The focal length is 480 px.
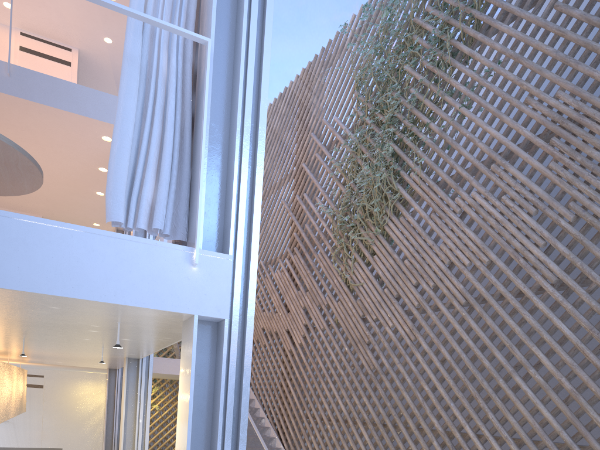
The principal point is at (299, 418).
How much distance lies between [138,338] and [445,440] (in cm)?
180

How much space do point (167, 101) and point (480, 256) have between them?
1925 mm

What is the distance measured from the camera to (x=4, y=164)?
60.0 inches

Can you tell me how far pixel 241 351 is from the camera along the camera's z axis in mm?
1292

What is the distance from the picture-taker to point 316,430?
3.98 m

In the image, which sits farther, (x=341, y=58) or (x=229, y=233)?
(x=341, y=58)

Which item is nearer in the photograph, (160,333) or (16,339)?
(160,333)

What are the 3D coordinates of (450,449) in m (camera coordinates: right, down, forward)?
(0.86, 0.18, 2.76)

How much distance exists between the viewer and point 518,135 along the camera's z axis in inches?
100

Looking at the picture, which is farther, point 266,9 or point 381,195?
point 381,195

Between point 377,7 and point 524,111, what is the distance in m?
1.74

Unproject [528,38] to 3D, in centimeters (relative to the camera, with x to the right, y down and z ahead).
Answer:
(116, -192, 244)

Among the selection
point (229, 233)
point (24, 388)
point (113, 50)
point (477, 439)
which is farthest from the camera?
point (24, 388)

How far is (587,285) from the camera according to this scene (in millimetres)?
2289

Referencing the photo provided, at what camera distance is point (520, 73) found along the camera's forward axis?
2.55 m

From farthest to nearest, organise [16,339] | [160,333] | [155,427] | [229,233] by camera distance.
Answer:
1. [155,427]
2. [16,339]
3. [160,333]
4. [229,233]

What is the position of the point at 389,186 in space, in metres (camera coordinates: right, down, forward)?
(0.62, -1.62, 3.36)

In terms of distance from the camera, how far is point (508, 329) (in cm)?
404

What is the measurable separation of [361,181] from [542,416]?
2.24m

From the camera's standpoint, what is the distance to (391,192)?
3252 millimetres

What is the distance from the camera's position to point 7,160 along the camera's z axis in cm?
149

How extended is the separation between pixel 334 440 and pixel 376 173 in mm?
1979

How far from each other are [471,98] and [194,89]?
2090mm
